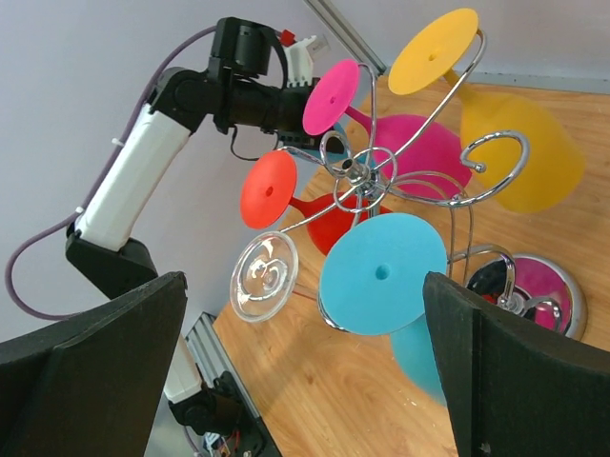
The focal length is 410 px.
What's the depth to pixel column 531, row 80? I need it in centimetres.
63.8 centimetres
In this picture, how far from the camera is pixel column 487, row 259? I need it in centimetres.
54.9 centimetres
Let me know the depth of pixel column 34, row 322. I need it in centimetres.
83.6 centimetres
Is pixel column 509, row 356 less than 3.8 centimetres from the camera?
Nope
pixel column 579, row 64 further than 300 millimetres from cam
Yep
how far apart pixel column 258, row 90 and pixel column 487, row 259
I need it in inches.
14.9 inches
